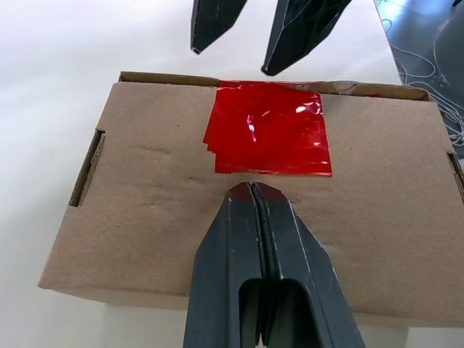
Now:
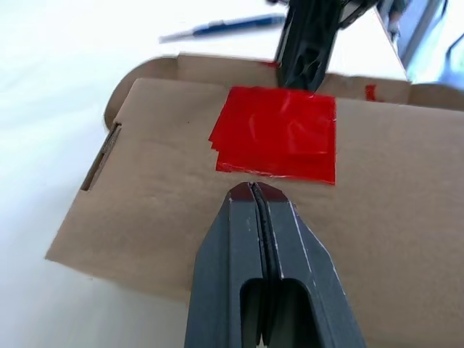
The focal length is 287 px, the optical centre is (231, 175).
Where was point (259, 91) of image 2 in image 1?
moved
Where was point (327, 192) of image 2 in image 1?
moved
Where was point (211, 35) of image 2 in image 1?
out of view
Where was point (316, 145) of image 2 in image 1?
moved
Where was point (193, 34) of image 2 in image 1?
out of view
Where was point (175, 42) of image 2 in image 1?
out of view
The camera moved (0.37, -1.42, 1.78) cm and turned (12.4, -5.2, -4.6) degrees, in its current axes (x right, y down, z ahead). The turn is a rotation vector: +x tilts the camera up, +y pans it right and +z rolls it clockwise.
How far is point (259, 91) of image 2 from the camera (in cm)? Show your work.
Same point in image 1: it moved, so can't triangulate
Depth by eye ≈ 13.3 cm
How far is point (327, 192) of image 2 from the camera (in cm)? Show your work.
Same point in image 1: it moved, so can't triangulate
Depth by eye ≈ 10.7 cm
